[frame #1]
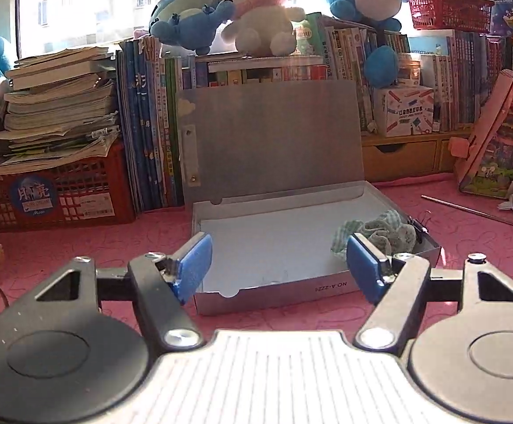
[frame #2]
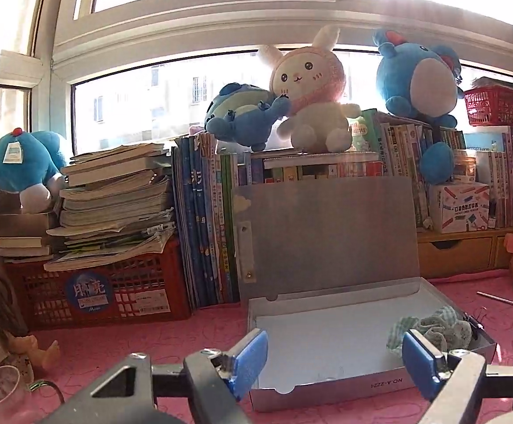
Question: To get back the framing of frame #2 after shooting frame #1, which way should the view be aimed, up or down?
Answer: up

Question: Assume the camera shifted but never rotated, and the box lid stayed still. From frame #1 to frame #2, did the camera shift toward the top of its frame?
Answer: yes

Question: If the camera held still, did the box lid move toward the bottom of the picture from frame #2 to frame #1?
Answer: no

